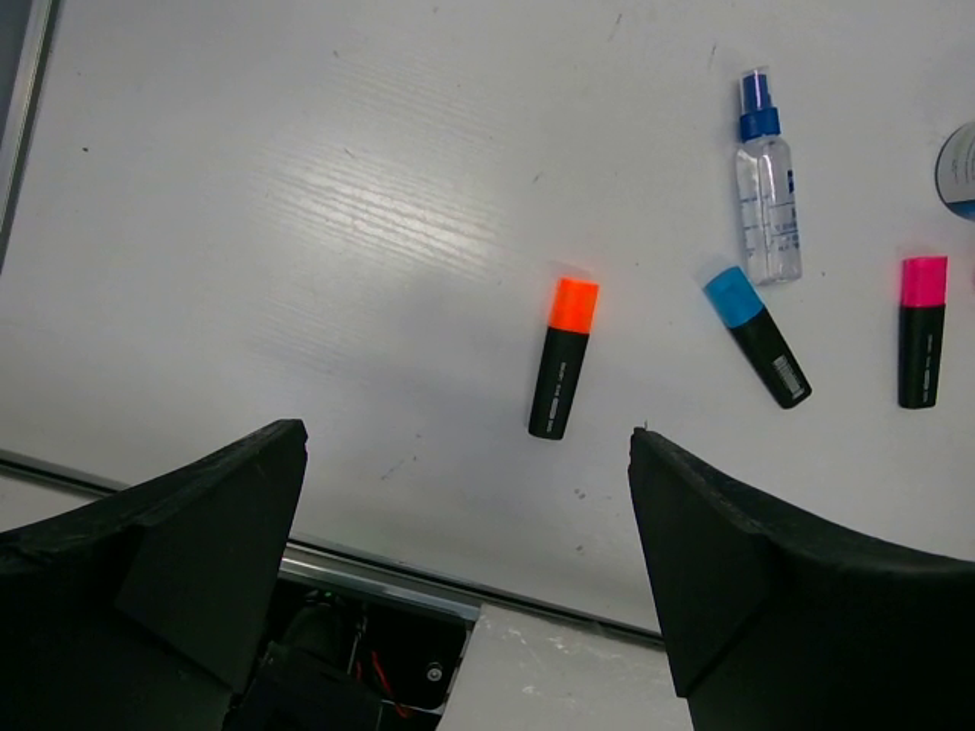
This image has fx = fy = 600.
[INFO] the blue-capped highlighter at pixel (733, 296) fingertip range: 11.7 inches.
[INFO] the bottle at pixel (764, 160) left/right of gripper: Right.
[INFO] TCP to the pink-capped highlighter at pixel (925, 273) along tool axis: 8.8 inches.
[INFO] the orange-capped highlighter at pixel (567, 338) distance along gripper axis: 6.9 inches.
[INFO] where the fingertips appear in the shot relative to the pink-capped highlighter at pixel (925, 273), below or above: Below.
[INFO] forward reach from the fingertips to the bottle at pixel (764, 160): 9.9 inches.
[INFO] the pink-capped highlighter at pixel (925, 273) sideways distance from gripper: Right 11.7 inches.
